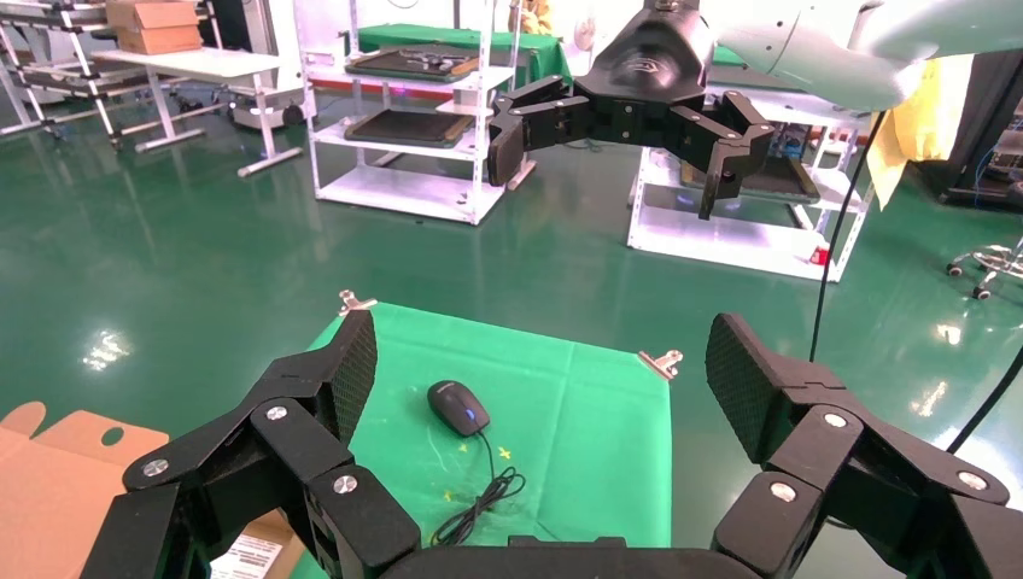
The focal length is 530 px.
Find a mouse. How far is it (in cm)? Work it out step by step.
Position in the image: (456, 404)
Opposite edges: (443, 421), (471, 393)
Apparent size = sqrt((471 - 443)**2 + (421 - 393)**2) = 40 px
Real size ~ 5.4 cm
Distance from the camera = focal length * real size / apparent size = 530 * 5.4 / 40 = 71.5 cm
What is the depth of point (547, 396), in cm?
80.1
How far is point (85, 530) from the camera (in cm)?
58.7
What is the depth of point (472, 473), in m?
0.68
